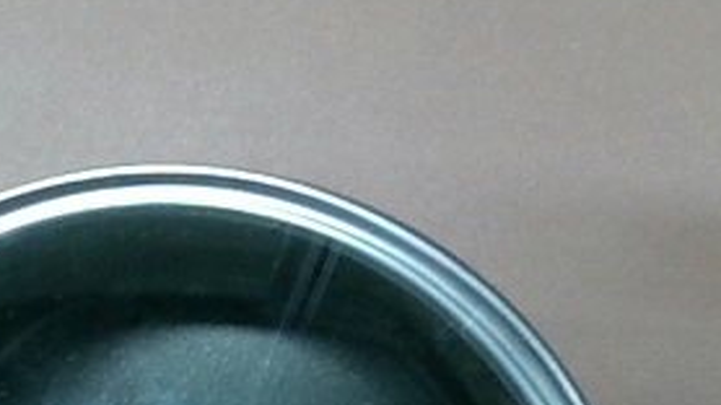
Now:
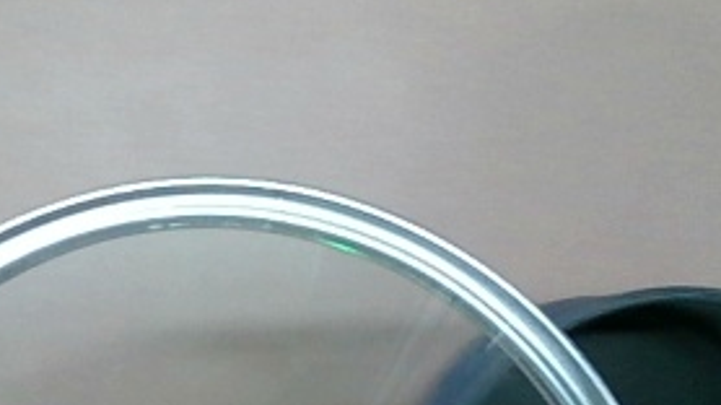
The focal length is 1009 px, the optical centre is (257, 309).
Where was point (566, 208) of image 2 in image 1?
[184, 113]
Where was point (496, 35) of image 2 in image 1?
out of view
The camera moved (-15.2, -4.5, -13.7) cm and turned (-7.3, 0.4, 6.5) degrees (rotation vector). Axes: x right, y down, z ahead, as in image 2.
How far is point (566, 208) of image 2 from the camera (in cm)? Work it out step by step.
Same point in image 1: (184, 113)
Lens distortion: small
Without the rotation = (184, 113) rotated by (7.3, -0.4, -6.5) degrees = (144, -14)
Disparity in x = 144 - 566 = -422 px
Pixels from centre = 144 - 257 = -113 px
Depth = (focal length · move right - pixels from centre · move ahead) / disparity = (1009 · (-15.2) - (-113) · (-13.7)) / (-422) = (-15336.8 - 1548.1) / (-422) = -16884.9 / (-422) = 40.0 cm
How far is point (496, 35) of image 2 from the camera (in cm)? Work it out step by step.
Same point in image 1: out of view, so can't triangulate
Depth by eye ≈ 39.5 cm
